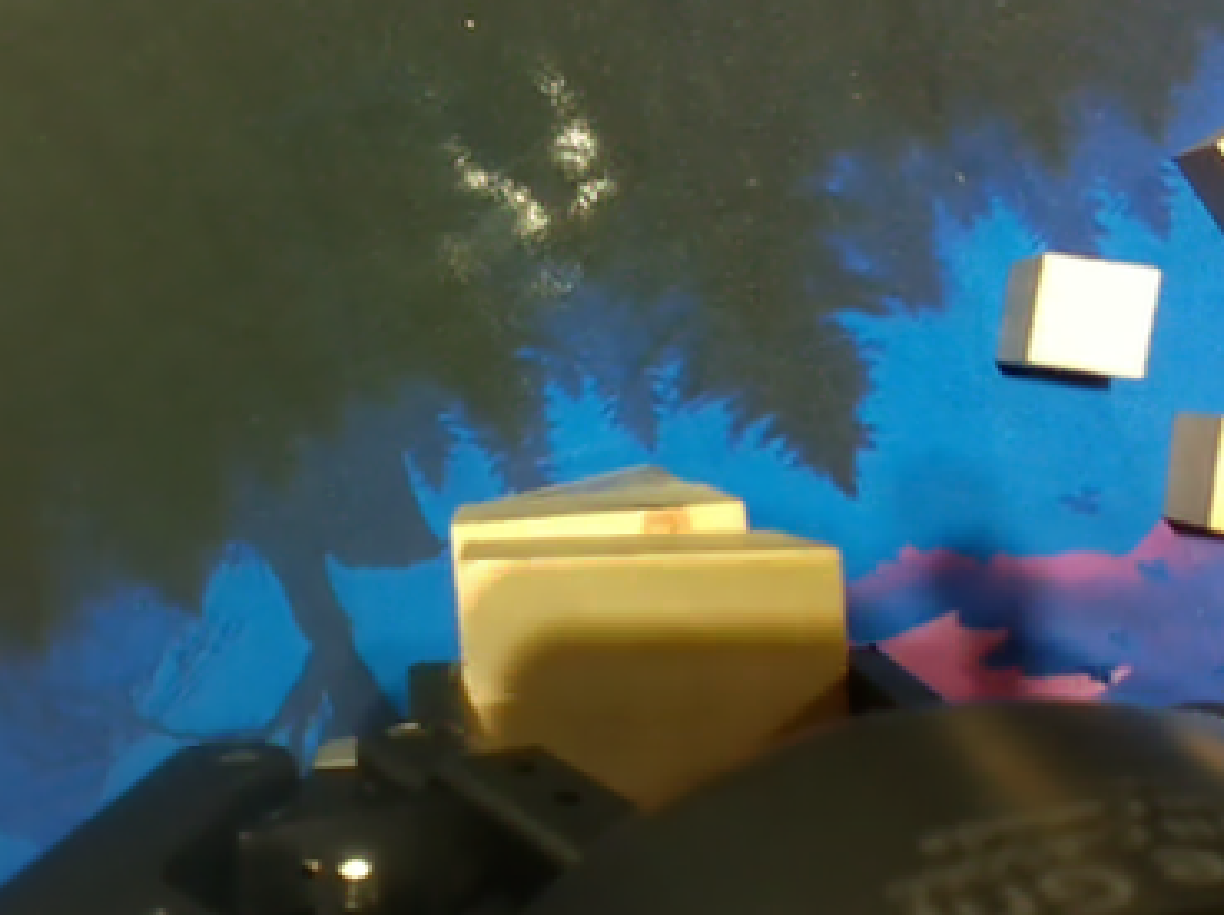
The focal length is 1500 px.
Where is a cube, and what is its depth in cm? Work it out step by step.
Position in the image: (1083, 300)
Opposite edges: (1071, 371), (1087, 256)
Apparent size = √((1087 - 1071)² + (371 - 256)²) = 116 px
Actual size ≈ 3.1 cm
Depth = focal length × actual size / apparent size = 1500 × 3.1 / 116 = 40.1 cm
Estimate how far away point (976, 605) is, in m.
0.430
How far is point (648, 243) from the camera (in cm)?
43.9
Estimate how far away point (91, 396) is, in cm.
45.1
